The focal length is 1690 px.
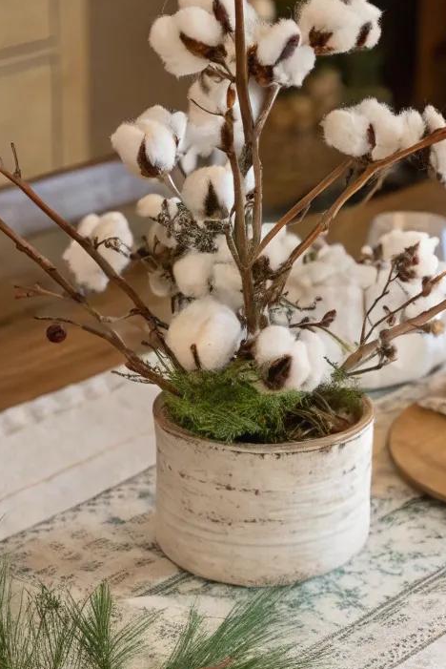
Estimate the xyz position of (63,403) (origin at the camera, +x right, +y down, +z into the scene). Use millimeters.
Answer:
(-143, 62, 1519)

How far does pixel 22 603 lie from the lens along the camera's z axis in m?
1.12

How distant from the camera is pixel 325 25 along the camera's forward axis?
3.37ft

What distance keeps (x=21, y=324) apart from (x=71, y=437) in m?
0.30

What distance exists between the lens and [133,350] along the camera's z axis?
165 cm

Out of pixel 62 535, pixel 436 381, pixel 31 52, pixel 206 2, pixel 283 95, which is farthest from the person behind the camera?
pixel 283 95

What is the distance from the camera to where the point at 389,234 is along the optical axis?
3.91ft

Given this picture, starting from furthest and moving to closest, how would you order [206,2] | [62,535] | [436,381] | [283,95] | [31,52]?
[283,95] > [31,52] > [436,381] > [62,535] > [206,2]

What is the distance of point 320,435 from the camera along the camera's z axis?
1.16m

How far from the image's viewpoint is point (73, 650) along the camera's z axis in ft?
3.47

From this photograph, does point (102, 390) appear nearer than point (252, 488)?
No

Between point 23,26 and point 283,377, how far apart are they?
2002 mm

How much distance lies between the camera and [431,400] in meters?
1.46

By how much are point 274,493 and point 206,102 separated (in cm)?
27

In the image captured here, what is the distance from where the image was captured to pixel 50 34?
3.01 meters

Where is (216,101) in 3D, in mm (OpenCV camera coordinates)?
(-4, -151, 1104)

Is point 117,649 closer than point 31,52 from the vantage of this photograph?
Yes

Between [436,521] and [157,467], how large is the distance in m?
0.25

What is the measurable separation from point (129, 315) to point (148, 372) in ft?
0.14

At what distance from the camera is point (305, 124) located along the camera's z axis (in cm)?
397

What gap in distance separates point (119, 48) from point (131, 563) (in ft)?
9.30

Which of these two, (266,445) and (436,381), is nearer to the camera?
(266,445)

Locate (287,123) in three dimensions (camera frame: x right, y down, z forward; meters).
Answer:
(0.15, -0.49, 3.98)
